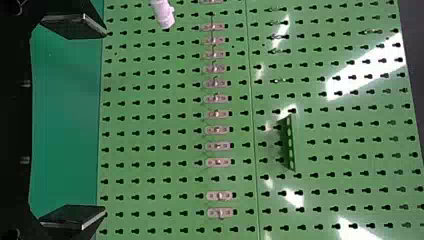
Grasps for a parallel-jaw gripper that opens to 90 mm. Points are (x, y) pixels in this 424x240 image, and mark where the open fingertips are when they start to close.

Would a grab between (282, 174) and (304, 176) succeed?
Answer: No

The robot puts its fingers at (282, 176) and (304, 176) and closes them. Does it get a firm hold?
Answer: No

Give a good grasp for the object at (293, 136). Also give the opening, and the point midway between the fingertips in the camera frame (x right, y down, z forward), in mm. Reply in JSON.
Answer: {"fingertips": [[282, 143], [303, 140]], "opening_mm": 60, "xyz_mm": [229, 58, 618]}

